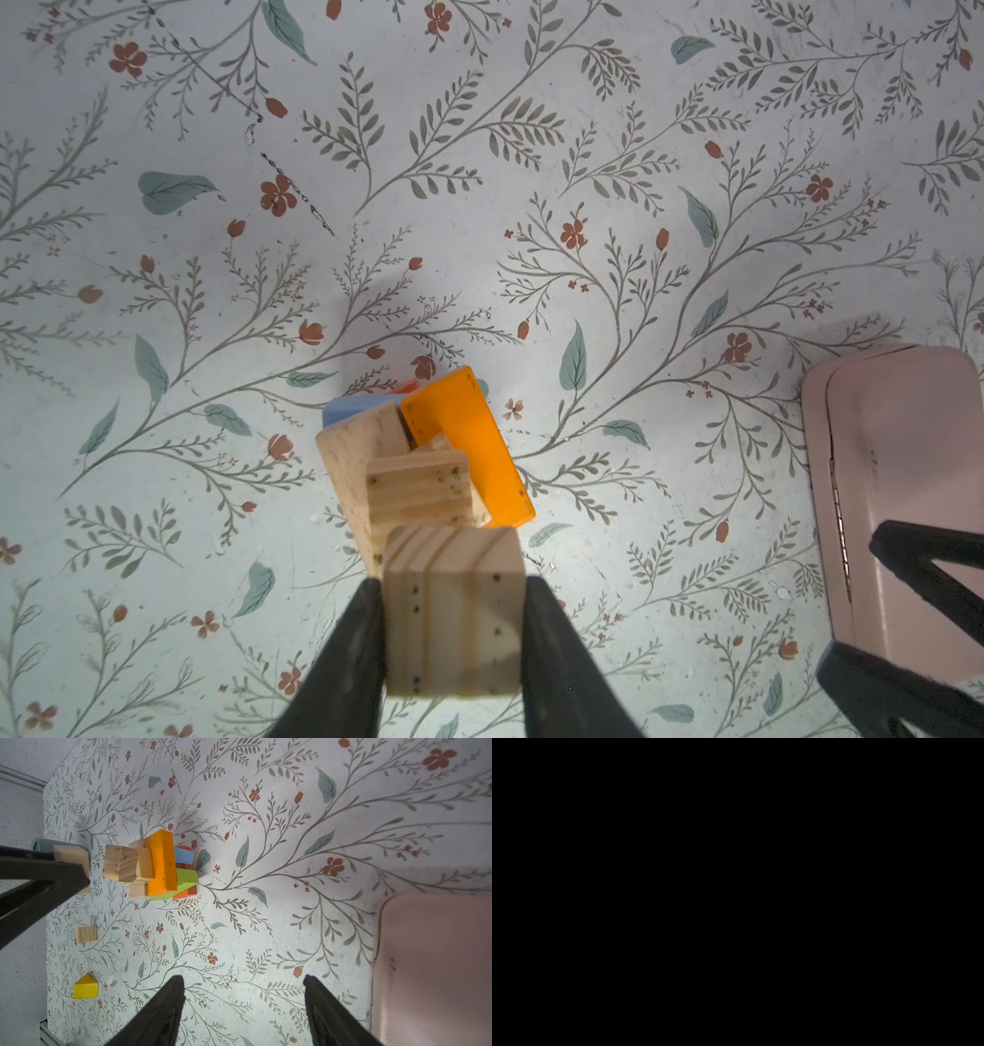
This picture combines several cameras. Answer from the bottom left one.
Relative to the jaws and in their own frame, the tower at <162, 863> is 8 cm left, 3 cm up and 10 cm forward.
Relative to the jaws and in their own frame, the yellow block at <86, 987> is 32 cm left, 24 cm down and 17 cm forward.
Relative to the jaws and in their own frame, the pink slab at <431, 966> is 10 cm right, 1 cm up and 0 cm forward.
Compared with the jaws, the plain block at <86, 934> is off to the left.
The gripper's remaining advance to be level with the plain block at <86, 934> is 21 cm.
